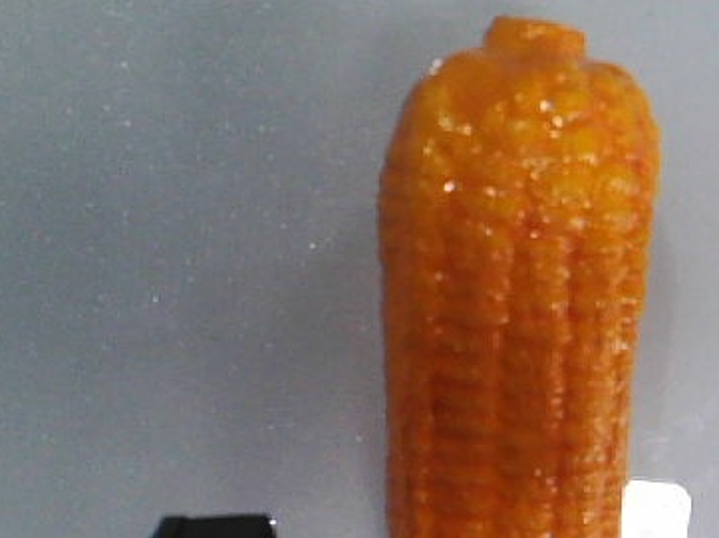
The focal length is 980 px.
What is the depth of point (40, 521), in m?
0.189
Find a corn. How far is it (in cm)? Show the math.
Location: (519, 185)
Endpoints: (387, 403), (627, 426)
Size in pixels = sqrt((627 - 387)**2 + (426 - 403)**2) = 241 px
Real size ~ 3.9 cm
Distance = focal length * real size / size in pixels = 980 * 3.9 / 241 = 15.9 cm
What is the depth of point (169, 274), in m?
0.187
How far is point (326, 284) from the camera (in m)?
0.190
